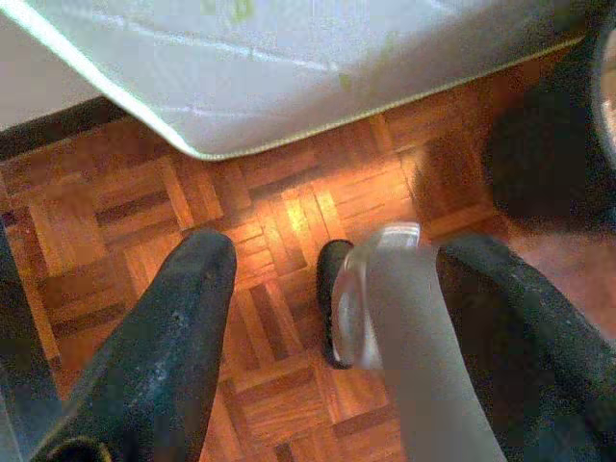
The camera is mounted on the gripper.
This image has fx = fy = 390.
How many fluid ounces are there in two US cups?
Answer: There are 16 US fluid ounces in two US cups.
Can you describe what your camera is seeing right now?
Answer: I see my two dark gripper fingers over a brown parquet floor, with a dark elongated object and a blurry whitish one between them, a pale padded item with a piped edge at the top, and a black rounded object at the upper right.
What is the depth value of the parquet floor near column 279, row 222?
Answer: 62.7 centimeters
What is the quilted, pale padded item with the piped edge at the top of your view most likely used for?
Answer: It looks like a mattress, which is normally used for sleeping or lying on.
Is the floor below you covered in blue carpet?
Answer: No, it's brown wooden parquet.
